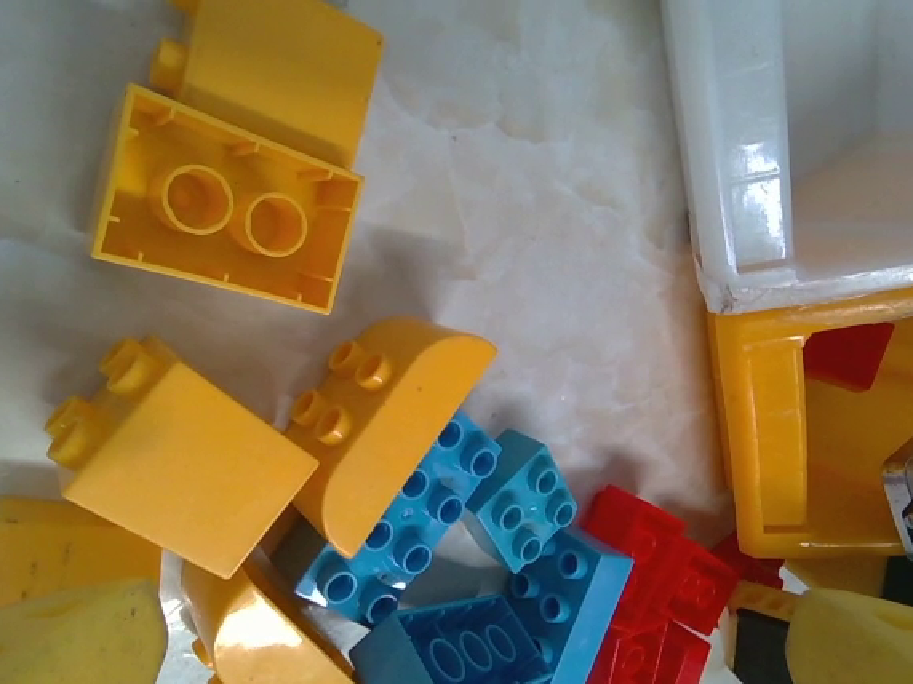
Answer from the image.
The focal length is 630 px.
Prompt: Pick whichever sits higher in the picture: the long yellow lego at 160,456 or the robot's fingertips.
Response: The long yellow lego at 160,456.

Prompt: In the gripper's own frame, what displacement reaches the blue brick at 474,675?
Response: Left by 1 mm, down by 81 mm, forward by 55 mm.

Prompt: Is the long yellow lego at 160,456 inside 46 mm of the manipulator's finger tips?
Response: No.

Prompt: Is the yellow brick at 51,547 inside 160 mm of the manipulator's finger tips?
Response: Yes.

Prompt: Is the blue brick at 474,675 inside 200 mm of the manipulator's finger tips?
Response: Yes.

